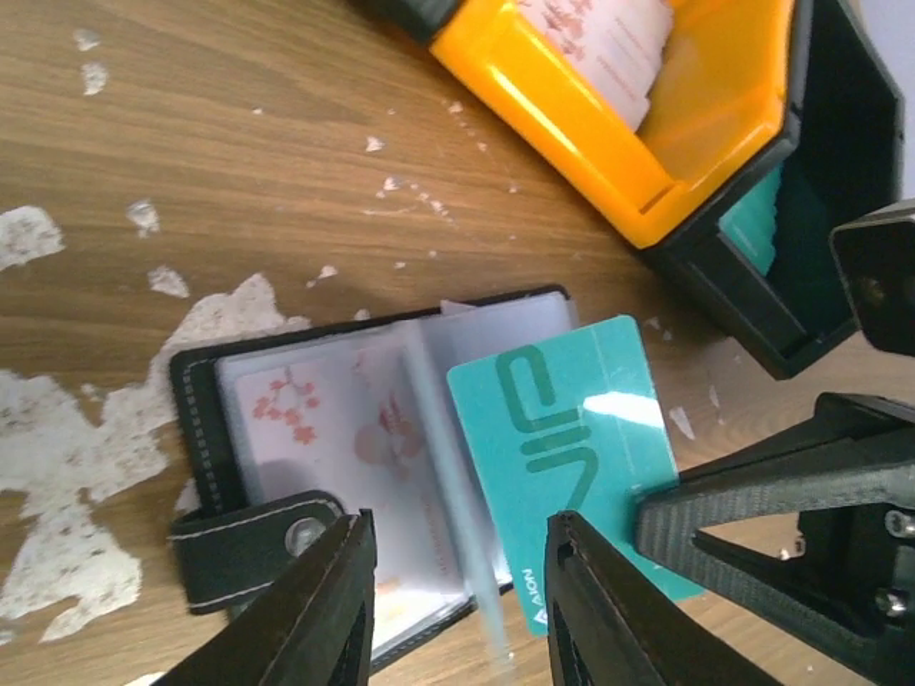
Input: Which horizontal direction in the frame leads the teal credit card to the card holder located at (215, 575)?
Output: left
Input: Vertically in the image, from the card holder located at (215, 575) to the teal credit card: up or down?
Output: up
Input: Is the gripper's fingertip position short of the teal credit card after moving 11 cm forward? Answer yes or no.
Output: no
